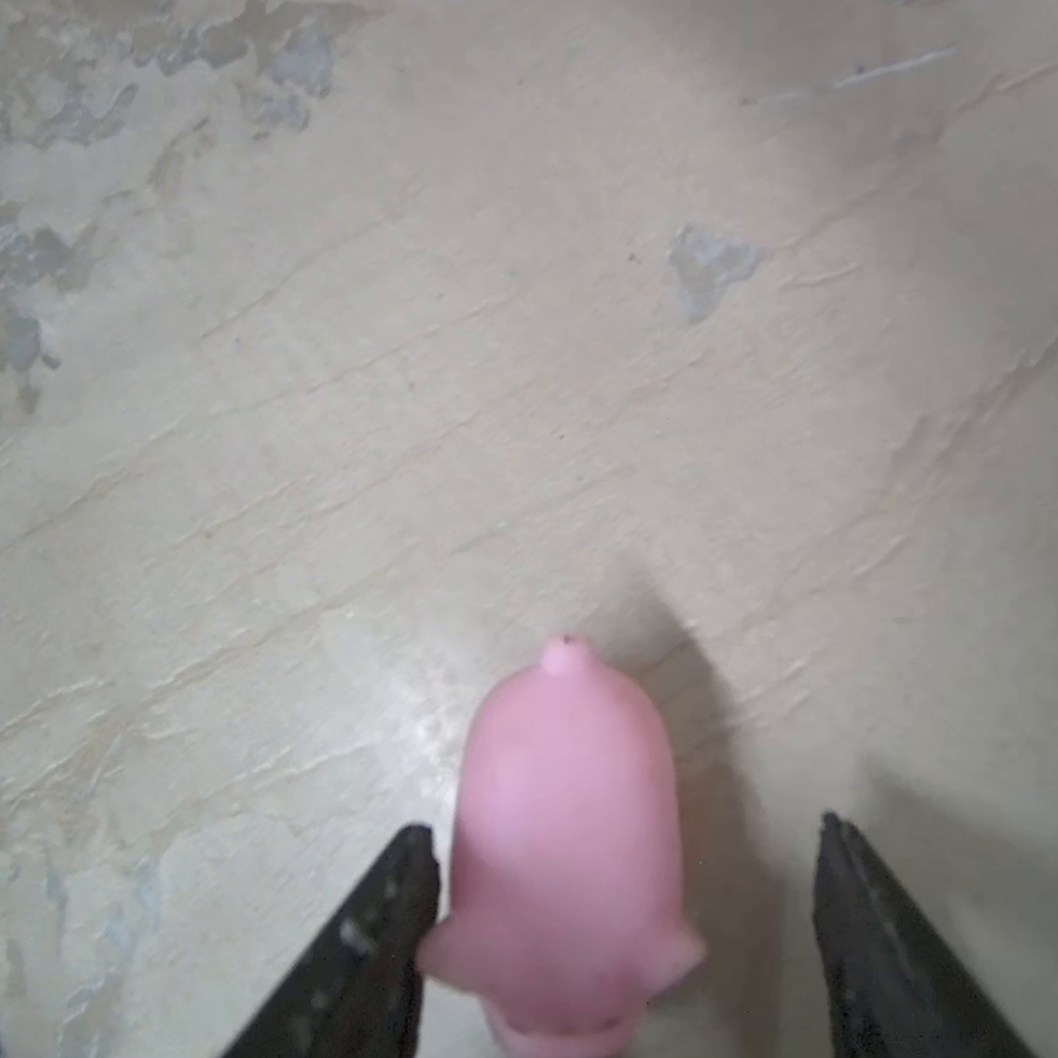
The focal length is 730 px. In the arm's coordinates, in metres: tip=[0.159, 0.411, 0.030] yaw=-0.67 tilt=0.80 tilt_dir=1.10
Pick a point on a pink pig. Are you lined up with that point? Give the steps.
Pink pig: at (568, 856)
Where the gripper would land if it went straight down: (619, 877)
Gap right in the image ≈ -0.005 m
Gap up in the image ≈ 0.003 m
Image right, in the arm's axes = (cos(yaw), sin(yaw)) = (cos(-0.67), sin(-0.67)) = (0.784, -0.621)
Image up, in the arm's axes = (-sin(yaw), cos(yaw)) = (0.621, 0.784)
Move = gap right × image right + gap up × image up = -0.005 × (0.784, -0.621) + 0.003 × (0.621, 0.784) = (-0.002, 0.005) m
Target = tip + move = (0.159, 0.411) + (-0.002, 0.005) = (0.157, 0.416) m
Length of the move = √((-0.002)² + 0.005²) = 0.005 m
Lined up (within 0.02 m)? 0.005 < 0.02, so yes
